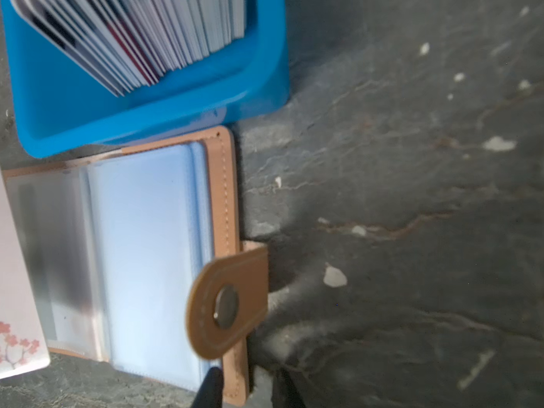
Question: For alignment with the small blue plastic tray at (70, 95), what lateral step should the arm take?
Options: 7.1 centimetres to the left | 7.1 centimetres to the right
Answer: 7.1 centimetres to the left

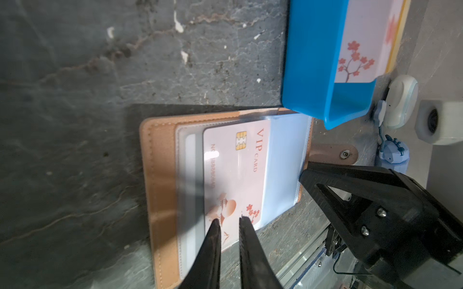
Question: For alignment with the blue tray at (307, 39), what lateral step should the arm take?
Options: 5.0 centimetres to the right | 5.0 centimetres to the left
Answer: 5.0 centimetres to the right

